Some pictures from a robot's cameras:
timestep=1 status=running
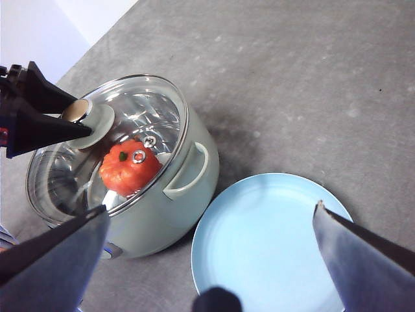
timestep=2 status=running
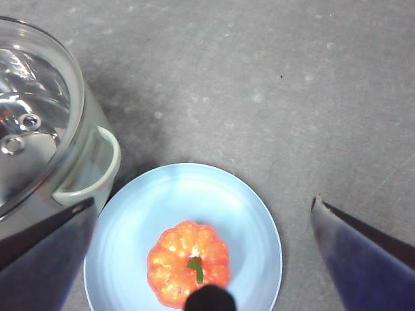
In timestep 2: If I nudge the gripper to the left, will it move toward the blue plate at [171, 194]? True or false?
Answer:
True
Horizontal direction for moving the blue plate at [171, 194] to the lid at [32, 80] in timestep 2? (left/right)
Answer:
Left
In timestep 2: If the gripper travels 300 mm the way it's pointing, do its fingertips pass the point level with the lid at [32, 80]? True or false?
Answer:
True
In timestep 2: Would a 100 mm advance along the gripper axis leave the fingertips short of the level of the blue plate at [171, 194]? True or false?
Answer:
True
